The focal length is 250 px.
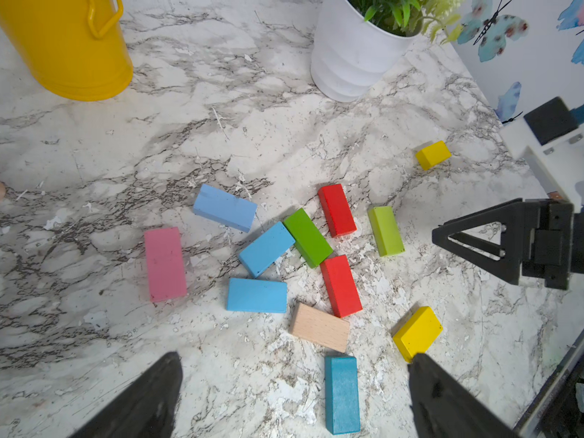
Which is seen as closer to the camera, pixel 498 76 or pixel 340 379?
pixel 340 379

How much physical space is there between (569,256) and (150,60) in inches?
17.80

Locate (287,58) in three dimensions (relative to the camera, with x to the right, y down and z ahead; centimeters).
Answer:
(-0.7, -23.0, 37.9)

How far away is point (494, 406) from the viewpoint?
0.30 metres

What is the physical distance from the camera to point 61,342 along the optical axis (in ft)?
0.63

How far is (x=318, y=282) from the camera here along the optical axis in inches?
10.96

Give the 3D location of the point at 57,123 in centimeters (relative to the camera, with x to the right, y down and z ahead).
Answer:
(-23.1, -8.8, 24.4)

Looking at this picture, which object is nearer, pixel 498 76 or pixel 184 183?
pixel 184 183

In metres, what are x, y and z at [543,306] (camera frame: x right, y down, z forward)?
(0.405, 0.132, 0.390)

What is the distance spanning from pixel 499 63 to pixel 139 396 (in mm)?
821

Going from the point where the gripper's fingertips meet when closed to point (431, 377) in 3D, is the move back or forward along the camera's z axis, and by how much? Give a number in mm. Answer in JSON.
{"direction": "back", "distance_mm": 20}

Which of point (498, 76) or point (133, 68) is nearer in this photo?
point (133, 68)

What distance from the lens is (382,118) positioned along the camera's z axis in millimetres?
405

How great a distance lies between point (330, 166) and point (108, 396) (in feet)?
1.04

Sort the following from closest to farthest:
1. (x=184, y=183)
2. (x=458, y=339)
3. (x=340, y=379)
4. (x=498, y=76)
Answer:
1. (x=340, y=379)
2. (x=184, y=183)
3. (x=458, y=339)
4. (x=498, y=76)

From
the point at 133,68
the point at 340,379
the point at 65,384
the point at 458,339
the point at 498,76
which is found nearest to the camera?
the point at 65,384

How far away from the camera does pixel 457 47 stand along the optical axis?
630 millimetres

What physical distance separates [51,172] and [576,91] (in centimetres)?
84.8

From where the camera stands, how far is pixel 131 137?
0.863 ft

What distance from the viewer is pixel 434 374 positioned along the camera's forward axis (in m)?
0.07

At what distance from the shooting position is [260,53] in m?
0.36

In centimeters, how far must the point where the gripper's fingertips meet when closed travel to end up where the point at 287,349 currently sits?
16.6

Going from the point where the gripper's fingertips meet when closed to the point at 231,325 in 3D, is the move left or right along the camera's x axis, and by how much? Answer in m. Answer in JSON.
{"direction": "left", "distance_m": 0.059}

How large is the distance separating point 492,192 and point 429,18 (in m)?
0.30

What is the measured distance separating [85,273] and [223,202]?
0.13 metres

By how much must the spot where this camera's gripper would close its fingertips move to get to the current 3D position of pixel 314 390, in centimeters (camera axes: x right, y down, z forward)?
(2.2, 10.7, 14.6)

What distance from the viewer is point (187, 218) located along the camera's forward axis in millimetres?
254
